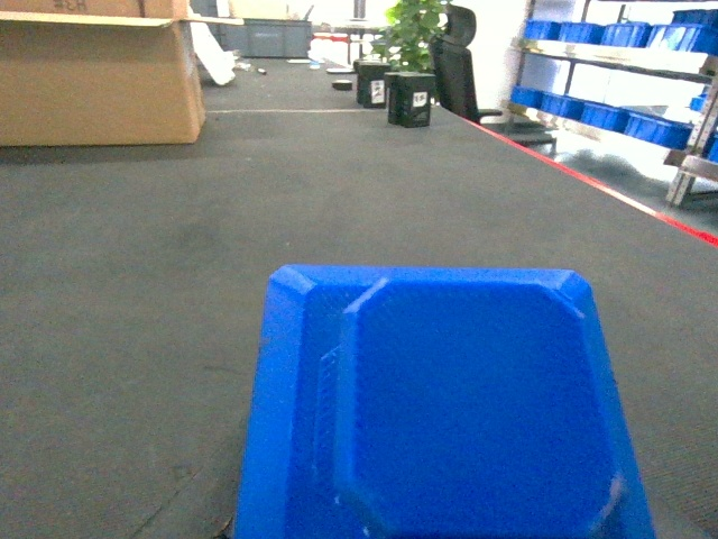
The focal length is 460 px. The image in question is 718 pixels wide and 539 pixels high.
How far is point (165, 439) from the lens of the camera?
338mm

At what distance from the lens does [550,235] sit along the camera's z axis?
2.261 ft

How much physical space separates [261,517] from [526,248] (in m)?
0.62

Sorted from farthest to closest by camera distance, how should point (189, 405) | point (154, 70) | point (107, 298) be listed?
point (154, 70) → point (107, 298) → point (189, 405)

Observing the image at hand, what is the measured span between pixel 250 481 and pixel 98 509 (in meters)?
0.28

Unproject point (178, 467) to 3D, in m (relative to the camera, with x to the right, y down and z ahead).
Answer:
(-0.134, 0.131, 0.318)

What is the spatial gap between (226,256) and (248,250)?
1.20 inches

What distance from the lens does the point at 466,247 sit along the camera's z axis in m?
0.64

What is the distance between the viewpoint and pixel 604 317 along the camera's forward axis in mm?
500

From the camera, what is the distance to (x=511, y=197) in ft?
2.72

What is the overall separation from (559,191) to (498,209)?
0.575ft

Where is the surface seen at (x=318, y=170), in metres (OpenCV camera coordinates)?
(-0.102, -0.223, 0.910)

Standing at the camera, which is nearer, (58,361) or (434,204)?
(58,361)

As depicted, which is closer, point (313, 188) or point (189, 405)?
point (189, 405)

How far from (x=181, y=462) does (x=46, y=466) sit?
91mm

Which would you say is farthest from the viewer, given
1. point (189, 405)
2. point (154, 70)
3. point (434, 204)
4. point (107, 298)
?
point (154, 70)

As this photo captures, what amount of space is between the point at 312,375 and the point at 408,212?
0.67 meters

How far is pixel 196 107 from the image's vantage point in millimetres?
1086

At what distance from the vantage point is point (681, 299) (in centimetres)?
54.2

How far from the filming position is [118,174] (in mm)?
838

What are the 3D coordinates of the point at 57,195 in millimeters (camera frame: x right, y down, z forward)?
(-512, -141, 743)

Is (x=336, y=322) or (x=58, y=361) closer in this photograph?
(x=336, y=322)

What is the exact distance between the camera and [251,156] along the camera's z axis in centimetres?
97.2
